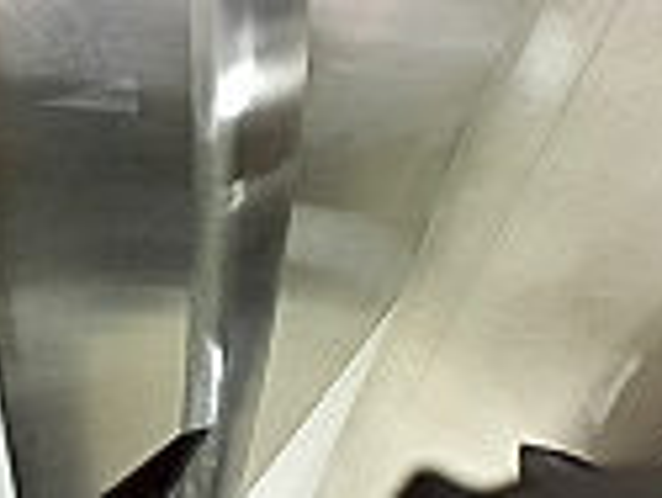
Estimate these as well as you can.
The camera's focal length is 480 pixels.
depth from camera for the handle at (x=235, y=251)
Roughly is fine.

Maybe 17 cm.

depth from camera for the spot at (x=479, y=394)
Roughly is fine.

Maybe 100 cm.

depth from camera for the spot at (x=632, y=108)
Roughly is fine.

Maybe 72 cm.

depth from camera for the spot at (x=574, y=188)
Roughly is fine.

Maybe 79 cm.

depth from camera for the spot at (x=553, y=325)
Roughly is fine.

Maybe 88 cm.

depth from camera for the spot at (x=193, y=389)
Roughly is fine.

Maybe 20 cm.

